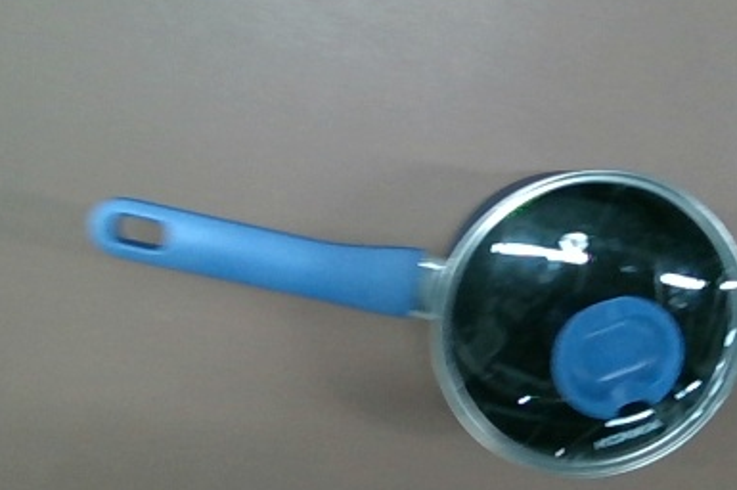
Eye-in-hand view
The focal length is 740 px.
> What would you say the width of the knob at 615,360 is?
The real width of the knob at 615,360 is roughly 6.6cm.
> Tell me how far into the scene the pot at 491,406 sits, measured from the camera.
The pot at 491,406 is at a depth of 40.9cm.
> How much distance lies between the knob at 615,360 and the handle at 261,257, point to point?
The straight-line distance between the knob at 615,360 and the handle at 261,257 is 18.3cm.
